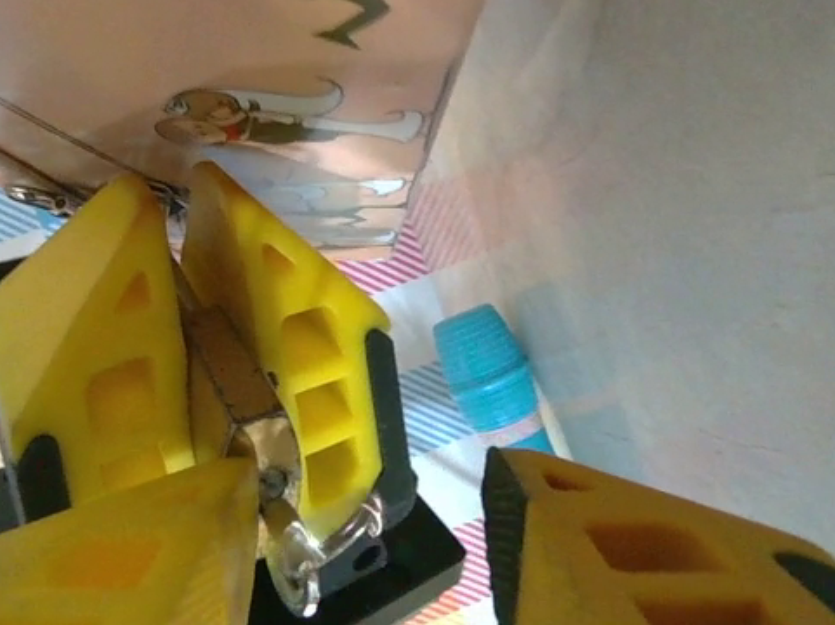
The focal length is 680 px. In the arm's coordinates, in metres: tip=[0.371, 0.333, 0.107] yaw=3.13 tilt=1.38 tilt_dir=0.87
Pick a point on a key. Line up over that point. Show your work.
Key: pixel (283, 495)
Spot straight below the gripper: (369, 488)
Error right in the picture ≈ -0.003 m
Error up in the picture ≈ -0.004 m
Picture right, in the arm's axes = (cos(yaw), sin(yaw)) = (cos(3.13), sin(3.13)) = (-1.000, 0.012)
Picture up, in the arm's axes = (-sin(yaw), cos(yaw)) = (-0.012, -1.000)
Move = error right × picture right + error up × picture up = -0.003 × (-1.000, 0.012) + (-0.004) × (-0.012, -1.000) = (0.003, 0.004) m
Target = tip + move = (0.371, 0.333) + (0.003, 0.004) = (0.374, 0.337) m
Distance to move = √(0.003² + 0.004²) = 0.005 m
Already lined up (within 0.02 m)? 0.005 < 0.02, so yes
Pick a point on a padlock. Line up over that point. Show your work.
Padlock: pixel (228, 379)
Spot straight below the gripper: (369, 488)
Error right in the picture ≈ -0.020 m
Error up in the picture ≈ 0.002 m
Picture right, in the arm's axes = (cos(yaw), sin(yaw)) = (cos(3.13), sin(3.13)) = (-1.000, 0.012)
Picture up, in the arm's axes = (-sin(yaw), cos(yaw)) = (-0.012, -1.000)
Move = error right × picture right + error up × picture up = -0.020 × (-1.000, 0.012) + 0.002 × (-0.012, -1.000) = (0.020, -0.002) m
Target = tip + move = (0.371, 0.333) + (0.020, -0.002) = (0.391, 0.331) m
Distance to move = √(0.020² + (-0.002)²) = 0.02010 m
Already lined up (within 0.02 m)? 0.02010 ≥ 0.02, so no
